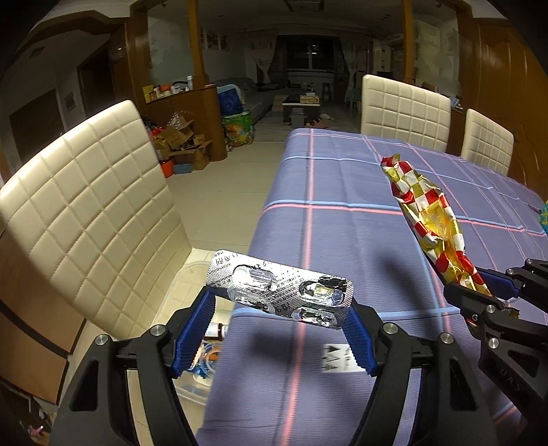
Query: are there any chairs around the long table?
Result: yes, there are high-backed cream chairs around it.
Query: Estimate the real-world distance between point column 229, row 214 and point column 387, row 280. Round it.
Result: 144 cm
Query: Estimate, in the real 3D scene, the distance from the blister pack seen at column 279, row 292 to point column 330, row 381. Round it.
Result: 11 cm
Query: From the checkered wrapper seen at column 425, row 213, how far is point column 125, row 135? Round it.
Result: 54 cm
Query: How much distance separates the camera from the blister pack seen at column 279, row 292? Round it.
Result: 10 cm
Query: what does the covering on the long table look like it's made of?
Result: fabric, or something cloth-like
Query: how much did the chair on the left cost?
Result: can't tell from the photo
